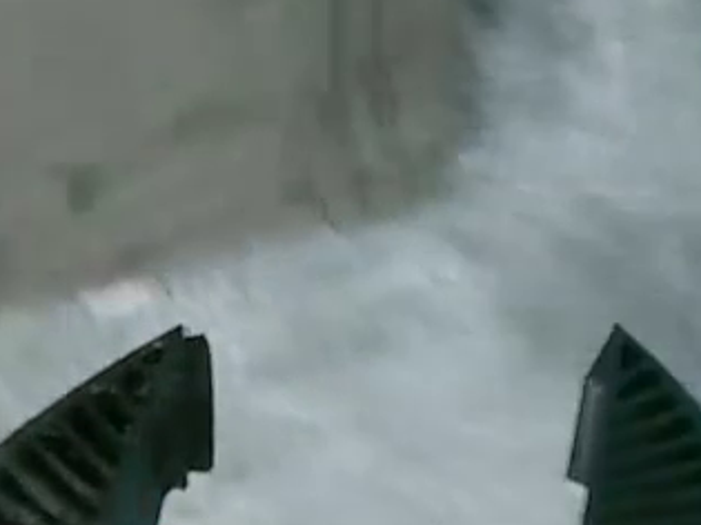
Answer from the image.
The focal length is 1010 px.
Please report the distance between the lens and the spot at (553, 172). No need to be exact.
Approximately 18 cm
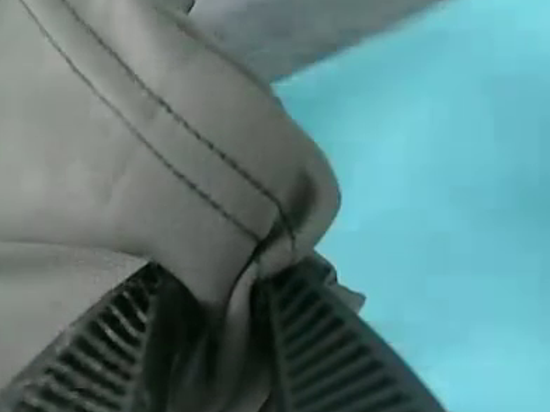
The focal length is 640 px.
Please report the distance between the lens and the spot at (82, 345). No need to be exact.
Approximately 10 cm
